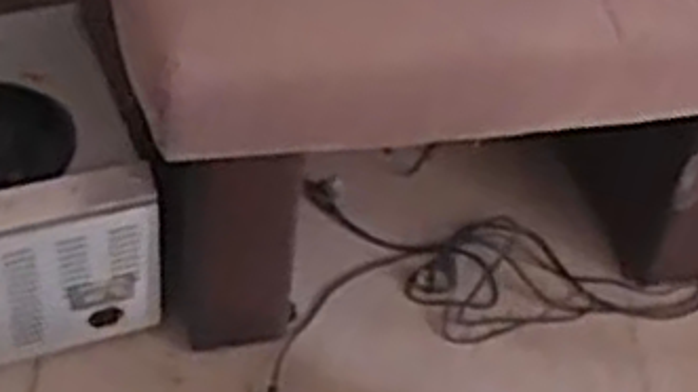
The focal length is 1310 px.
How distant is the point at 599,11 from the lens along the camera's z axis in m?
1.21

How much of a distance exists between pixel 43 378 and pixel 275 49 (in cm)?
64.0

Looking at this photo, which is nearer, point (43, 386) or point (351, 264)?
point (43, 386)

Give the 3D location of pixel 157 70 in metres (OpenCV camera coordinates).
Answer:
(-0.160, -0.105, 1.094)

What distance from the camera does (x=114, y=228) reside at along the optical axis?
148.7 cm

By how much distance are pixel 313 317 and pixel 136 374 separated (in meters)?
0.24

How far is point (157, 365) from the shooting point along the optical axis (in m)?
1.60

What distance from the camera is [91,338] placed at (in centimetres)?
158.8

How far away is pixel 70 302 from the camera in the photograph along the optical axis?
61.09 inches

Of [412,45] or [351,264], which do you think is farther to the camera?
[351,264]

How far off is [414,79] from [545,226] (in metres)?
0.69

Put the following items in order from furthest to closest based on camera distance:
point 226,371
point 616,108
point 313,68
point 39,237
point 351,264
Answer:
point 351,264 → point 226,371 → point 39,237 → point 616,108 → point 313,68

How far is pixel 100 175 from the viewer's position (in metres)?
1.46

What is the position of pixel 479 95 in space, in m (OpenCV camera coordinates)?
(0.116, -0.089, 1.177)

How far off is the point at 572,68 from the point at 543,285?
0.60m

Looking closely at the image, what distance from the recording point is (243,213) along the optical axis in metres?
1.60

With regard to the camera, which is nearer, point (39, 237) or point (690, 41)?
point (690, 41)

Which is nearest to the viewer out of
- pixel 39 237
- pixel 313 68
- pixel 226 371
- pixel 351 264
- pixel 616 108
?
pixel 313 68

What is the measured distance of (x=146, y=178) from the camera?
57.81 inches

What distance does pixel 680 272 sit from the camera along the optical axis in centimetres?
173.3

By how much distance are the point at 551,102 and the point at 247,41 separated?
0.30m

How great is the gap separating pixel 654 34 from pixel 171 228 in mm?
653

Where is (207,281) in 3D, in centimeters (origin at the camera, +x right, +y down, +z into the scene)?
(-17.5, 10.6, 162.4)
